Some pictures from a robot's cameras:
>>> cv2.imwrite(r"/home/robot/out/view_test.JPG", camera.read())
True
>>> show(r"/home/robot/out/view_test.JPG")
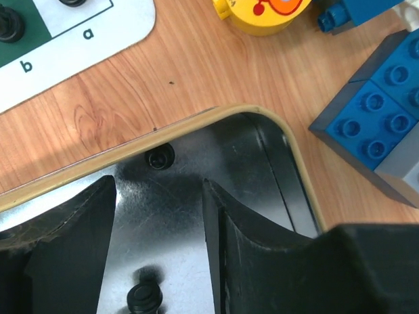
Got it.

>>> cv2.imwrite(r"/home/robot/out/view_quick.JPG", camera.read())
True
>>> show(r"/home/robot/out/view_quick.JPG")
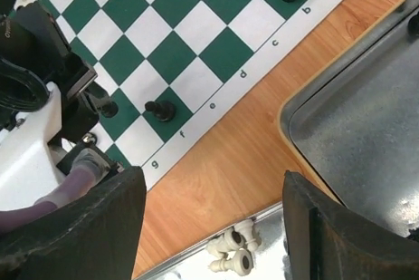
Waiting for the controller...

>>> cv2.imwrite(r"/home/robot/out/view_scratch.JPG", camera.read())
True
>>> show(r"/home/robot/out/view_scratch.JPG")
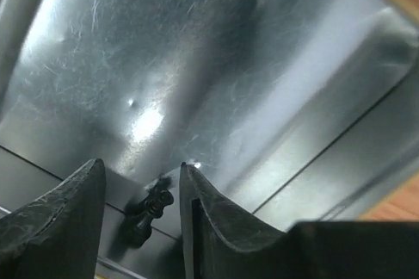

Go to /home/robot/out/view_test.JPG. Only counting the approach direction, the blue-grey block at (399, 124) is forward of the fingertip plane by 0.017 metres.
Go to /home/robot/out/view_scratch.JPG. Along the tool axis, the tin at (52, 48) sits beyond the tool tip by 0.072 metres.
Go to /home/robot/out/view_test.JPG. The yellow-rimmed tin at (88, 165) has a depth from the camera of 0.110 metres.
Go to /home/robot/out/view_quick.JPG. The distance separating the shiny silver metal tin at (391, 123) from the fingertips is 0.193 metres.
